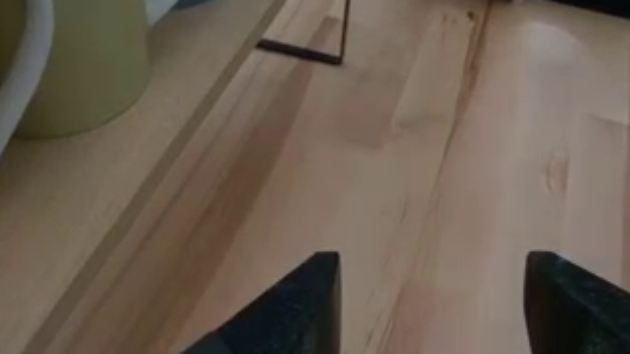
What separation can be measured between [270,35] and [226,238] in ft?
0.733

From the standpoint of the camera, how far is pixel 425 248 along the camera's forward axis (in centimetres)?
42.2

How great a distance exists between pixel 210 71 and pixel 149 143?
0.174 feet

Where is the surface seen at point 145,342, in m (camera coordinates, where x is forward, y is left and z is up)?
(0.375, 0.093, -0.092)

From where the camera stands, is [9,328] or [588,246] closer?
[9,328]

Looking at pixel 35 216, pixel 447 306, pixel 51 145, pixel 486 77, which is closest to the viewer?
pixel 35 216

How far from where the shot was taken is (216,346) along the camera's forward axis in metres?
0.073

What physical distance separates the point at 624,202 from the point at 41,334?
1.292 feet

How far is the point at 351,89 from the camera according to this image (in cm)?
53.0

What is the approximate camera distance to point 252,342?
74mm

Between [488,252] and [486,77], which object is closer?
[488,252]

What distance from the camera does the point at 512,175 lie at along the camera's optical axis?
46.8cm

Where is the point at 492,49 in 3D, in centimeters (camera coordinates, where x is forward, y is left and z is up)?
(57.5, -16.0, 11.6)

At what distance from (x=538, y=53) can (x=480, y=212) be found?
0.687ft

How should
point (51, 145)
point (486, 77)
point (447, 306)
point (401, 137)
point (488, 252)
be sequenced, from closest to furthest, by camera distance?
point (51, 145)
point (447, 306)
point (488, 252)
point (401, 137)
point (486, 77)

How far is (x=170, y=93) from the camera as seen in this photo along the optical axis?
0.295m

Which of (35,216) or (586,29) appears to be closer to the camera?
(35,216)

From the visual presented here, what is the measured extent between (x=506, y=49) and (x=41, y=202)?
17.59 inches

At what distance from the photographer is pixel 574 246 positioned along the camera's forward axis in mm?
425

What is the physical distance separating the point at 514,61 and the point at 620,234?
0.647 ft

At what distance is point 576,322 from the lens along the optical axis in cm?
8.1

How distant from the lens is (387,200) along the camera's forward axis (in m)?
0.450

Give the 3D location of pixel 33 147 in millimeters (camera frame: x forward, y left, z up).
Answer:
(265, 109, 11)
